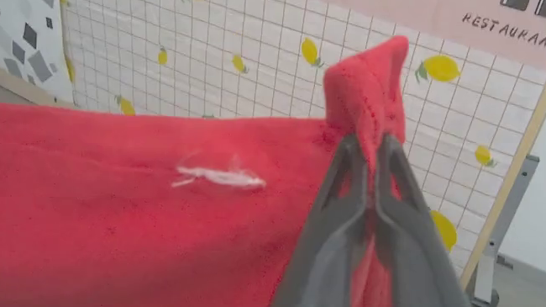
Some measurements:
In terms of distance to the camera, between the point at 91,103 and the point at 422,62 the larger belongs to the point at 91,103.
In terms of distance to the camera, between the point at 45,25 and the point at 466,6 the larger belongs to the point at 45,25.
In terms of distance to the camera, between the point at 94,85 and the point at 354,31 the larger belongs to the point at 94,85.
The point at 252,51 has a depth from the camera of 0.883m.
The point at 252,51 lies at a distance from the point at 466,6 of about 0.450m.
